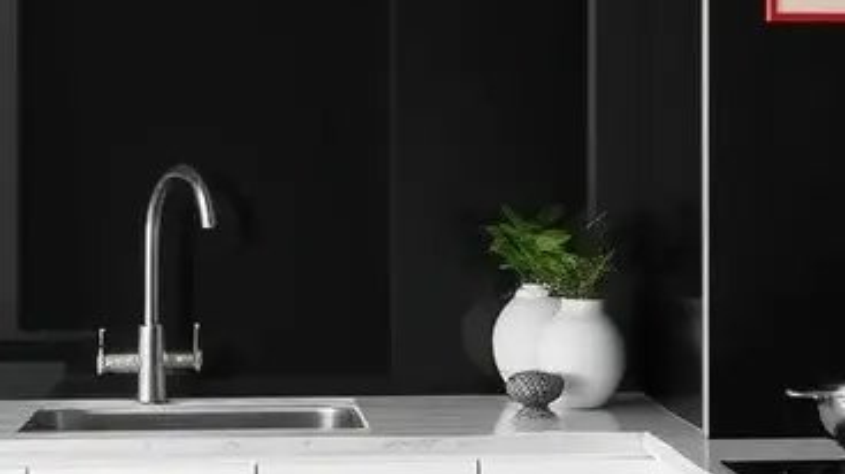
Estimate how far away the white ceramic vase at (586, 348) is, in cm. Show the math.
Edge pixels: (581, 298), (581, 410)
True span ~ 20.9 cm
Span in the image = 410 - 298 = 112 px
Focal length ~ 2480 px
Depth = focal length * true span / span in the image = 2480 * 20.9 / 112 = 462.8 cm
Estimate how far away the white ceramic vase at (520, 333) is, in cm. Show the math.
Edge pixels: (529, 284), (518, 373)
True span ~ 17.0 cm
Span in the image = sqrt((529 - 518)**2 + (373 - 284)**2) = 90 px
Depth = focal length * true span / span in the image = 2480 * 17.0 / 90 = 468.4 cm
